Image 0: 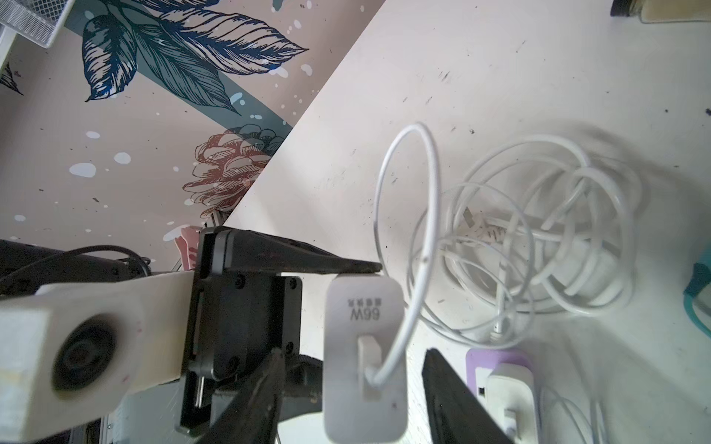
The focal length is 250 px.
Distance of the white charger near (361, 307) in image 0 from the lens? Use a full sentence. The distance between the lens and the white charger near (361, 307) in image 0 is 3.4 in.
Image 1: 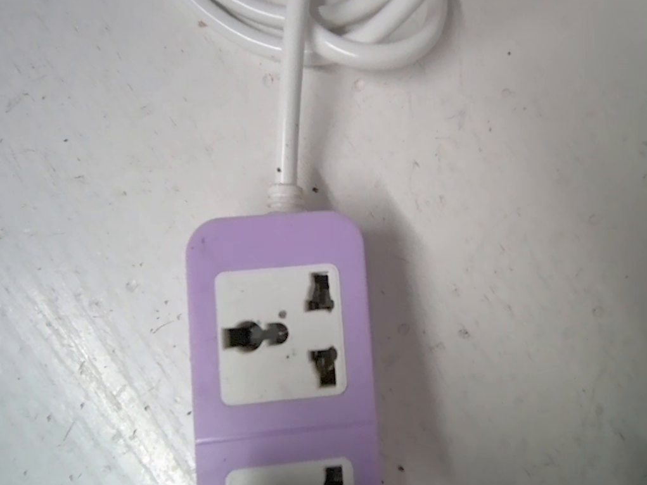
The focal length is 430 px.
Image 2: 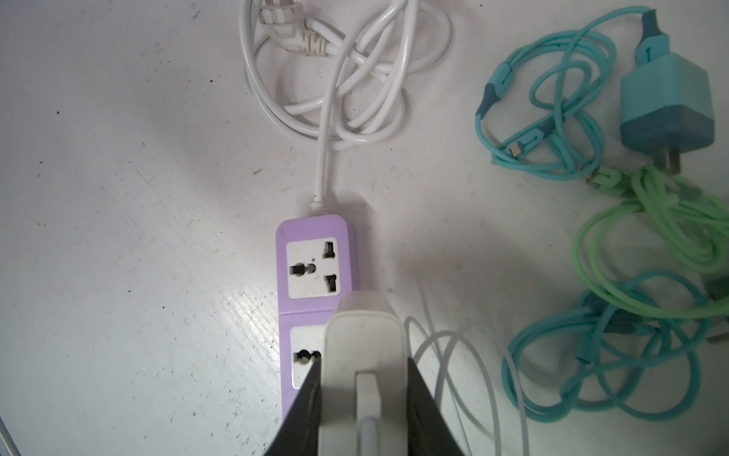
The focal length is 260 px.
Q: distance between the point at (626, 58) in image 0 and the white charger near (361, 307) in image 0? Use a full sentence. The direct distance between the point at (626, 58) in image 0 and the white charger near (361, 307) in image 0 works out to 13.6 in.
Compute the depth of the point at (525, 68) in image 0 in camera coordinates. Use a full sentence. The point at (525, 68) in image 0 appears at a camera distance of 11.4 in.
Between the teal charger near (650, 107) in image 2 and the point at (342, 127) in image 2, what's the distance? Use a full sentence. The teal charger near (650, 107) in image 2 and the point at (342, 127) in image 2 sit about 7.4 in from each other.
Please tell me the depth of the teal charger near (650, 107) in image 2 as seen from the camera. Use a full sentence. The estimated depth of the teal charger near (650, 107) in image 2 from the camera is 5.9 in.
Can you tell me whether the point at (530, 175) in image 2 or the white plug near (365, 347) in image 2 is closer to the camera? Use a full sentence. For the point at (530, 175) in image 2 versus the white plug near (365, 347) in image 2, closer to the camera is the white plug near (365, 347) in image 2.
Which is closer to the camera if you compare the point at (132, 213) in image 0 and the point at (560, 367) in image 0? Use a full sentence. Between the point at (132, 213) in image 0 and the point at (560, 367) in image 0, the lens is nearest to the point at (560, 367) in image 0.
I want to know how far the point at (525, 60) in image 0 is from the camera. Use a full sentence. The depth at the point at (525, 60) in image 0 is 11.5 in.
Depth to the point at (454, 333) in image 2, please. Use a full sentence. The photo places the point at (454, 333) in image 2 at a depth of 6.9 in.
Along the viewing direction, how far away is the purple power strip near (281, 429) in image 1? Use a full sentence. The distance between the lens and the purple power strip near (281, 429) in image 1 is 4.5 in.
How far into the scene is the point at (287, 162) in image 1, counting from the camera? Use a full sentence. The estimated depth of the point at (287, 162) in image 1 from the camera is 5.5 in.
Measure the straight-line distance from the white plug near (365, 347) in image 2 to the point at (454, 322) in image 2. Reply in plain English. Straight-line distance, the white plug near (365, 347) in image 2 to the point at (454, 322) in image 2: 4.7 in.
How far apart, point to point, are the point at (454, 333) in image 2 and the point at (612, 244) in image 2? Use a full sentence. The point at (612, 244) in image 2 lies at a distance from the point at (454, 333) in image 2 of about 4.7 in.
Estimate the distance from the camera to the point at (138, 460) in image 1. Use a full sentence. The point at (138, 460) in image 1 has a depth from the camera of 5.7 in.
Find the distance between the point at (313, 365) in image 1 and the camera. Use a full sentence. The depth of the point at (313, 365) in image 1 is 4.6 in.
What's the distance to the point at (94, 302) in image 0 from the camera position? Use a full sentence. The point at (94, 302) in image 0 appears at a camera distance of 3.2 in.
